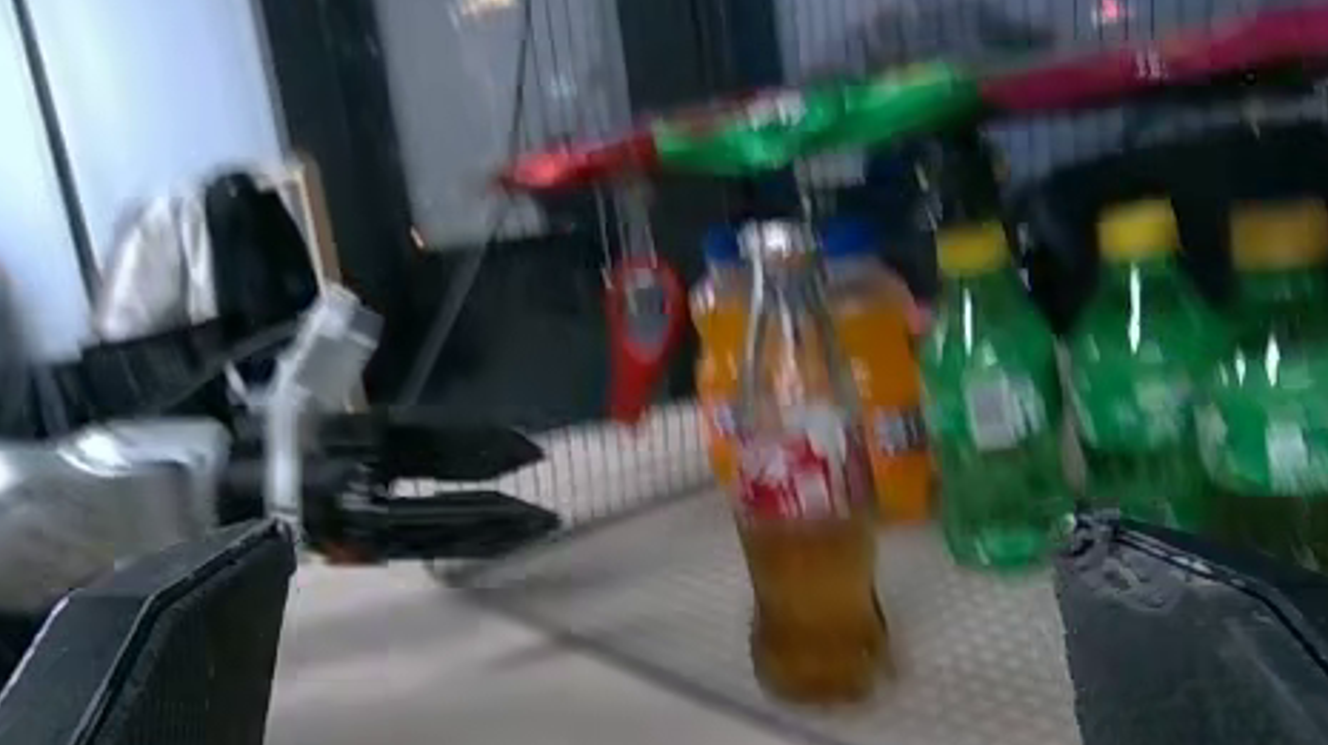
I want to know how far the bottle near (x=803, y=458) is from the camera. [metres]
Answer:
0.392
Could you tell me the width of the bottle near (x=803, y=458)? [metres]
Answer:
0.046
Along whichever side is longest, how long is the bottle near (x=803, y=458)? [metres]
Answer:
0.173
